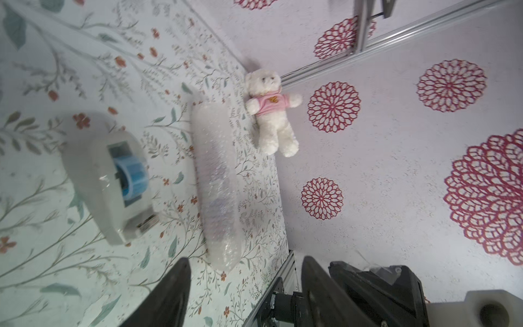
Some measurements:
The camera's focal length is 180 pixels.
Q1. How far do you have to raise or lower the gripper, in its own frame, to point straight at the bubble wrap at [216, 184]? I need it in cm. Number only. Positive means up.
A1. -9.0

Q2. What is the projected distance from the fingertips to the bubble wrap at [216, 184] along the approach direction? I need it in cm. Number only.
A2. 20.8

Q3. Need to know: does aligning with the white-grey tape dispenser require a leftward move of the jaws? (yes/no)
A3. yes

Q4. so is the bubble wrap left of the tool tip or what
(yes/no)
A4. yes

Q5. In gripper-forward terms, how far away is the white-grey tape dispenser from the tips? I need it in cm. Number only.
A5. 9.0

